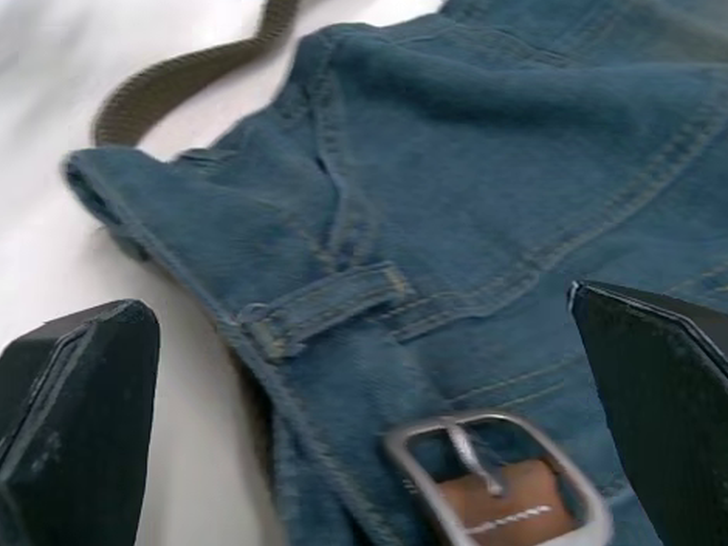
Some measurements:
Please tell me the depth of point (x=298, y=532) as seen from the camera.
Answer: Point (x=298, y=532) is at a depth of 13.4 cm.
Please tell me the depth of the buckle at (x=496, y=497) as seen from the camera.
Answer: The buckle at (x=496, y=497) is at a depth of 13.6 cm.
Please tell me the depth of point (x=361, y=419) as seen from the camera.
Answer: Point (x=361, y=419) is at a depth of 15.6 cm.
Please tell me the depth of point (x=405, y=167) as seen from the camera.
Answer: Point (x=405, y=167) is at a depth of 24.5 cm.
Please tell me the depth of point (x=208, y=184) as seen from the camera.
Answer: Point (x=208, y=184) is at a depth of 20.4 cm.
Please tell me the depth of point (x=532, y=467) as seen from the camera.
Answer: Point (x=532, y=467) is at a depth of 14.4 cm.
